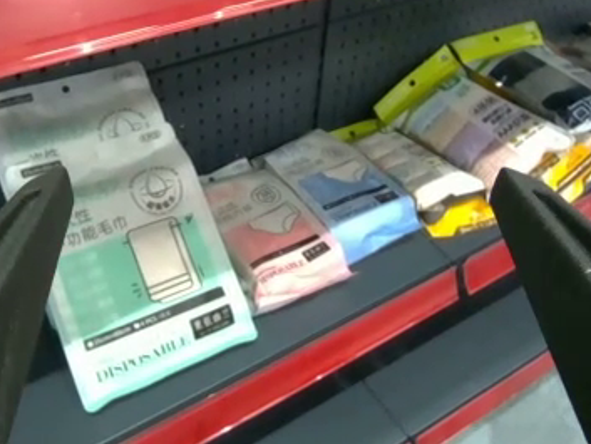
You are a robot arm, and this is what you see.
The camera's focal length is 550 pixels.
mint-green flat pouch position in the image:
(x=128, y=258)
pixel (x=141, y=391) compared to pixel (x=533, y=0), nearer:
pixel (x=141, y=391)
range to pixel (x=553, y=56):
81.4 centimetres
